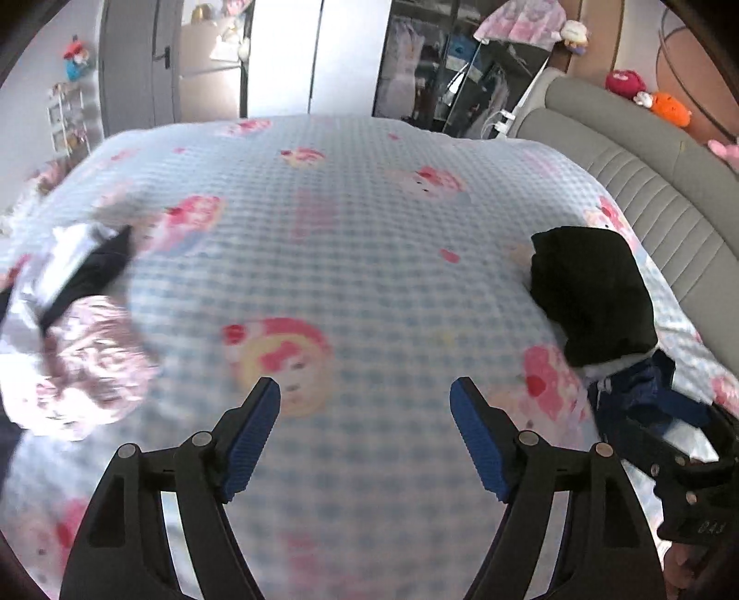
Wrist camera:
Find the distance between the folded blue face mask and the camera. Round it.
Not in the image
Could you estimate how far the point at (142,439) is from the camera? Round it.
0.19 metres
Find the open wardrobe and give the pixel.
(439,69)
